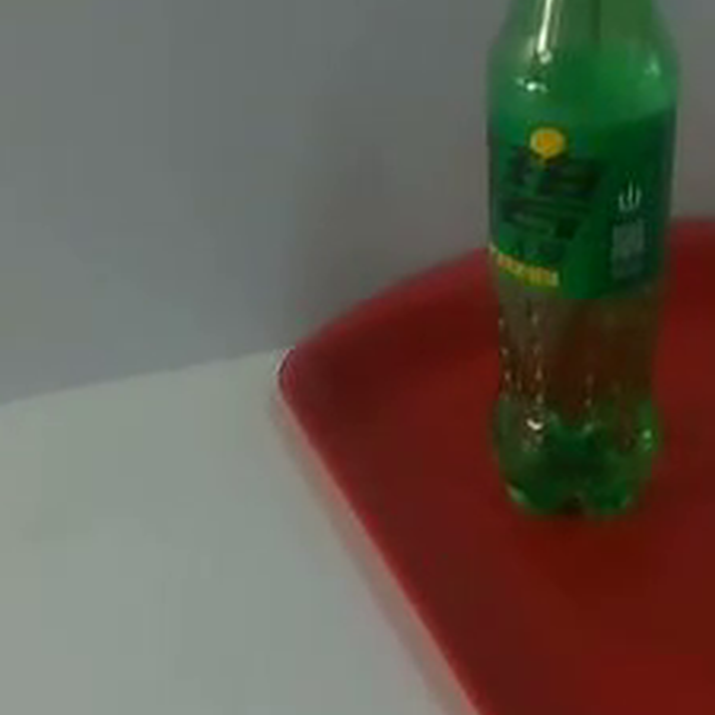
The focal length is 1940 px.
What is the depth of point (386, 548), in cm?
65.4
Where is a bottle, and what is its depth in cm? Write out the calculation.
Location: (583, 71)
Opposite edges: (490, 158), (672, 158)
Apparent size = 672 - 490 = 182 px
Real size ≈ 5.6 cm
Distance from the camera = focal length × real size / apparent size = 1940 × 5.6 / 182 = 59.7 cm
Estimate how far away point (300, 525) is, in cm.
68.9
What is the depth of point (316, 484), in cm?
70.8
